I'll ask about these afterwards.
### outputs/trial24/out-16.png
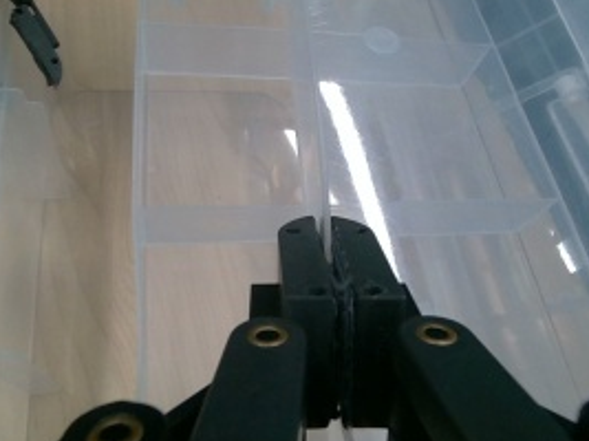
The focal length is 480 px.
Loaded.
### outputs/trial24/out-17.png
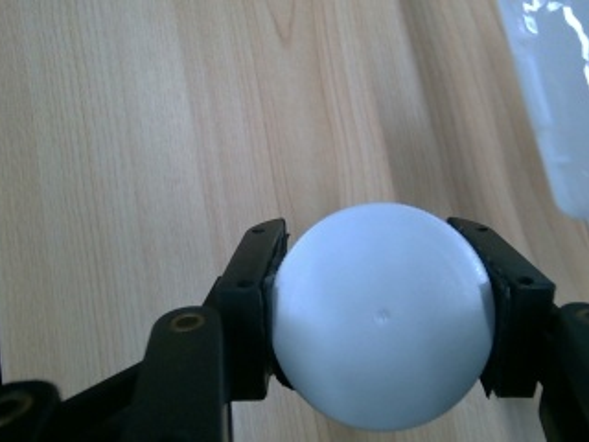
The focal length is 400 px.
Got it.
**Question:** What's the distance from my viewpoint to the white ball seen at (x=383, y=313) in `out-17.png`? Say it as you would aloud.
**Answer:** three inches

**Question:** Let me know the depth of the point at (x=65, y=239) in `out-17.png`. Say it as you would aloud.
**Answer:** six inches

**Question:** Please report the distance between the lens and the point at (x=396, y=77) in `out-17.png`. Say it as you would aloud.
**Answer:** six inches

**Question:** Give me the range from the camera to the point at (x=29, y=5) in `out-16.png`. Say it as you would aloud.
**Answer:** ten inches

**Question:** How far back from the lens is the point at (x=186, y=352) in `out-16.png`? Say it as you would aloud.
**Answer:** eleven inches

